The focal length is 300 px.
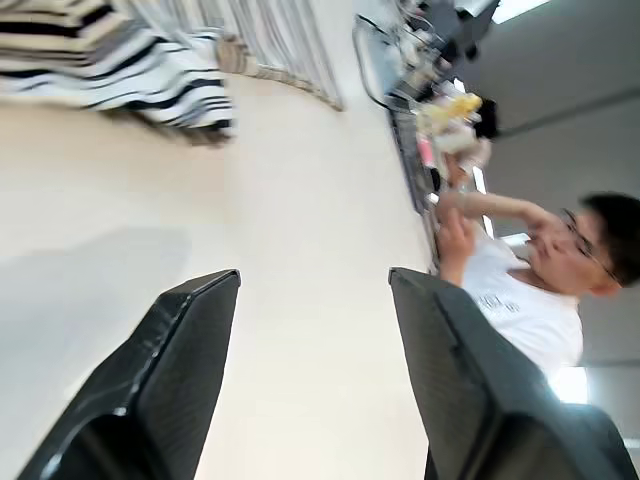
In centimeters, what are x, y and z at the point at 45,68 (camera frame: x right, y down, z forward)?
(-11.0, -7.7, 12.0)

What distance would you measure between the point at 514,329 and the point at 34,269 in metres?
0.877

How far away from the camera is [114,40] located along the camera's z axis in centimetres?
13.7

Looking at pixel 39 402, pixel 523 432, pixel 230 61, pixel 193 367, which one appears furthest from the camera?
pixel 230 61

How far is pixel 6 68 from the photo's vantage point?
0.109 m

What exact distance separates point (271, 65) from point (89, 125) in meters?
0.187

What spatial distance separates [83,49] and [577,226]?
0.974 metres

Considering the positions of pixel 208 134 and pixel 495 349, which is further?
pixel 208 134

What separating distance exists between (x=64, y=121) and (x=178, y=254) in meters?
0.073

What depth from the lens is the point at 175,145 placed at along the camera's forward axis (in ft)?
0.557

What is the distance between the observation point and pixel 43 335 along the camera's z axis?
111mm

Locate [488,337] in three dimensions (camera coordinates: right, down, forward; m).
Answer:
(0.034, 0.016, 0.061)

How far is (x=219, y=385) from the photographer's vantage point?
0.288ft

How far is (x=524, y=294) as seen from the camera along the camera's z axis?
789 mm

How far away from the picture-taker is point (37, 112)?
120 millimetres

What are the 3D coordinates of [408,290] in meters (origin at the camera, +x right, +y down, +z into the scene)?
(0.025, 0.009, 0.085)

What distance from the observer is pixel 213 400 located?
0.270ft

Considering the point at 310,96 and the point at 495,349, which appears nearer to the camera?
the point at 495,349

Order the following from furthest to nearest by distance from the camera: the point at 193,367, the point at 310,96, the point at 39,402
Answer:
the point at 310,96 > the point at 39,402 > the point at 193,367

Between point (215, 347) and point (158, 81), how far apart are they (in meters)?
0.144

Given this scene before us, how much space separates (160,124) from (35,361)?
0.122 metres

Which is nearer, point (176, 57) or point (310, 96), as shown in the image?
point (176, 57)

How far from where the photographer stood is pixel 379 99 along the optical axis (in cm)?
55.5
